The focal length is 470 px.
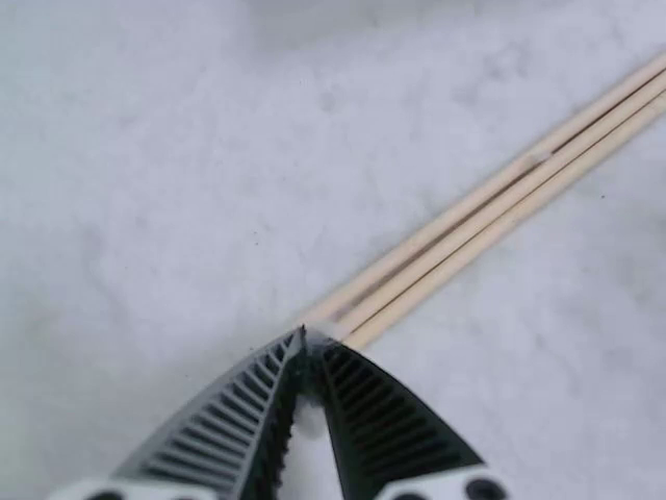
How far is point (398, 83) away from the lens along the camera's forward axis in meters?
0.174

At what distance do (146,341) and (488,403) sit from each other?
4.17 inches

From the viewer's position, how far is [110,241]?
0.540 feet

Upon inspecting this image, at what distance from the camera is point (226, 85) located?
183mm

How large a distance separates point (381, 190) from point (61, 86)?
0.139 metres

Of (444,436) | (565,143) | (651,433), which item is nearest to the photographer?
(444,436)

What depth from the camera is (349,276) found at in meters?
0.151

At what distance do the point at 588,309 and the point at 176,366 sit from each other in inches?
4.94

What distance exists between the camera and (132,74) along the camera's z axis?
0.623ft

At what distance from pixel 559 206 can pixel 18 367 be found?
7.17 inches

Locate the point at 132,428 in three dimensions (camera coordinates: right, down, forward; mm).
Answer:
(-60, 53, 142)

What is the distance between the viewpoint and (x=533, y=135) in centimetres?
16.1

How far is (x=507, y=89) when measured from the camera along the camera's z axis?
168 mm

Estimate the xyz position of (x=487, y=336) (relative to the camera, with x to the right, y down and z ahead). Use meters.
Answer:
(0.046, 0.025, 0.139)

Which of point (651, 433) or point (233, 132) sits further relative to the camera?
point (233, 132)

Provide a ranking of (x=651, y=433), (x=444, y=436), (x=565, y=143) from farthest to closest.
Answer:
(x=565, y=143), (x=651, y=433), (x=444, y=436)

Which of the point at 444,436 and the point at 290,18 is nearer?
the point at 444,436

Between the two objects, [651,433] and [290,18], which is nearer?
[651,433]

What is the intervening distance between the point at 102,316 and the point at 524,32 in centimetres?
18.1

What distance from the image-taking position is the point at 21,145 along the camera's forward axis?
0.604 feet

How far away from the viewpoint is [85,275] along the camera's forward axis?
161 millimetres

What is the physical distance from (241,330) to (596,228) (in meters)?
0.115

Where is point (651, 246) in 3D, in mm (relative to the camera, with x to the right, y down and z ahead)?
(97, -2, 143)
